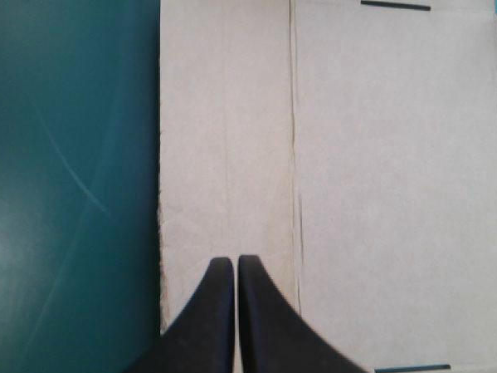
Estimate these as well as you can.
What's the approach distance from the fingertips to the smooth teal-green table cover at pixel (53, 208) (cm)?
14.2 cm

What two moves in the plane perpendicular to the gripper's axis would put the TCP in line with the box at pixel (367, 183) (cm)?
10.1 cm to the right; 3.9 cm down

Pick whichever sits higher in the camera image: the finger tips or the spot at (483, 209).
The spot at (483, 209)

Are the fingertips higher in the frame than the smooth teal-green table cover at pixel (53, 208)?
Nope

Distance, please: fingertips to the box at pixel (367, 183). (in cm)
21.3 cm

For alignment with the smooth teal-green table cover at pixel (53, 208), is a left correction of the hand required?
Yep

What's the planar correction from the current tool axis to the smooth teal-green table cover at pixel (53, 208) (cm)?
11.5 cm to the left; 4.0 cm down

